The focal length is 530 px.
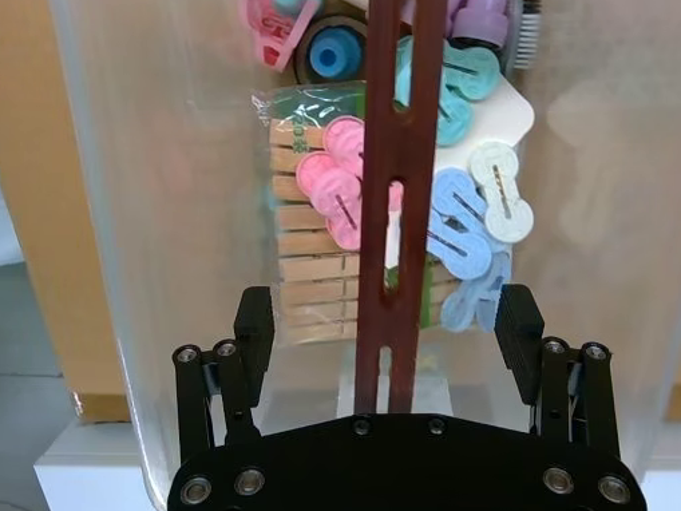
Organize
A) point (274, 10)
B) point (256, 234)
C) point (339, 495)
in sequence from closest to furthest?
1. point (339, 495)
2. point (274, 10)
3. point (256, 234)

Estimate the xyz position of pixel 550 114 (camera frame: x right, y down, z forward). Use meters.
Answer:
(0.116, -0.078, 0.287)

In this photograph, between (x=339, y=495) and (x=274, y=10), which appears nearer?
(x=339, y=495)

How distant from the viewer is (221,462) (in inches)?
4.54

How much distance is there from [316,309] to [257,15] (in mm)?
162

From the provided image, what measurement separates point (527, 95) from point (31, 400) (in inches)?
44.50

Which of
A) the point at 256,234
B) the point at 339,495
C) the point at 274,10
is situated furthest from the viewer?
the point at 256,234

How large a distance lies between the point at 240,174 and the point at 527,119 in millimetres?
165

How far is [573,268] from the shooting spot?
0.320 meters

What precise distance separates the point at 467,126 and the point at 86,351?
31.4cm

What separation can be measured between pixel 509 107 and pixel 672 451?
264mm

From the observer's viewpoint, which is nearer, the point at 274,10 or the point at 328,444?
the point at 328,444

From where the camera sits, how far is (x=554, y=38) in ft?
0.897

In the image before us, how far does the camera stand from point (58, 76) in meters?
0.314

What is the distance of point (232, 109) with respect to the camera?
0.962ft

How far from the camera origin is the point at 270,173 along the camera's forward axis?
0.979ft

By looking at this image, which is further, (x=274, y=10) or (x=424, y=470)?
(x=274, y=10)

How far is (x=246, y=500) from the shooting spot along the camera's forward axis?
107mm

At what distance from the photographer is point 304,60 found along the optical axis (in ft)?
0.896

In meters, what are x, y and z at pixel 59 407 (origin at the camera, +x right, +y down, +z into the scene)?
(-0.568, 0.307, 1.067)

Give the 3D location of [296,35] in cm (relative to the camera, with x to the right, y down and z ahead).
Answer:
(-2.2, -11.0, 26.0)

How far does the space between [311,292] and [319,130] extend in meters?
0.091

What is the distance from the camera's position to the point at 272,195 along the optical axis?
29.8 cm
